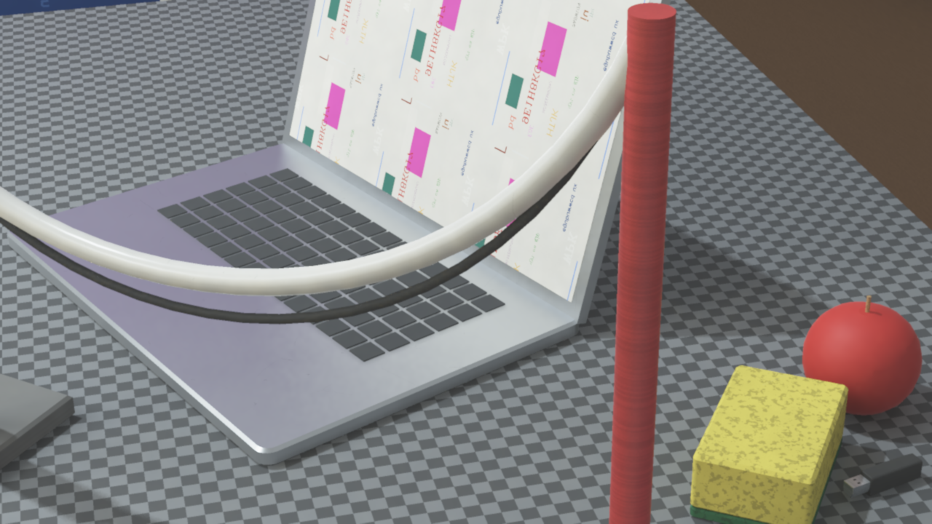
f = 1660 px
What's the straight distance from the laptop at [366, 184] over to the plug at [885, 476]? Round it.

About 0.47m

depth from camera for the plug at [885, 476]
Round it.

About 0.90m

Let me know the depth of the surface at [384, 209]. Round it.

About 1.19m

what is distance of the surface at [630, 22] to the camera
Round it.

About 0.62m

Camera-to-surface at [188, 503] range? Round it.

About 0.91m

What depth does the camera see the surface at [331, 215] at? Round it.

About 1.19m

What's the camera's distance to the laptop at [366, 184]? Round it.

About 1.22m

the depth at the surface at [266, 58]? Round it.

About 1.49m

